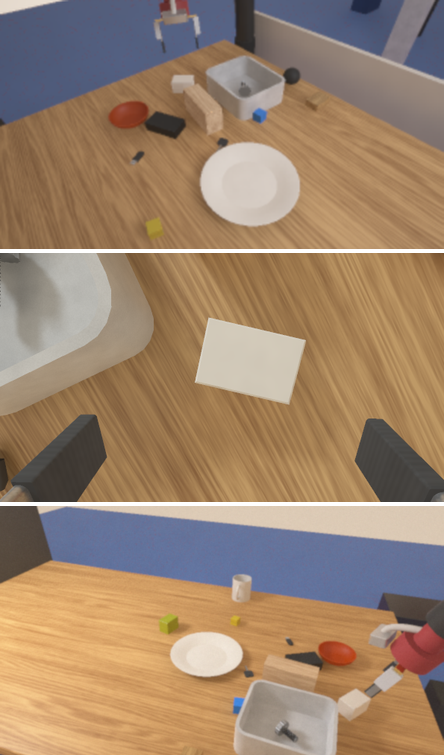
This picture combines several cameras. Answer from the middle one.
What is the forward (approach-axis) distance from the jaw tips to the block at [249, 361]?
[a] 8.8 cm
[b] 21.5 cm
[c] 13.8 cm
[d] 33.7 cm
a

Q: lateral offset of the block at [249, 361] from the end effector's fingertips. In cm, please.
1.2 cm to the right

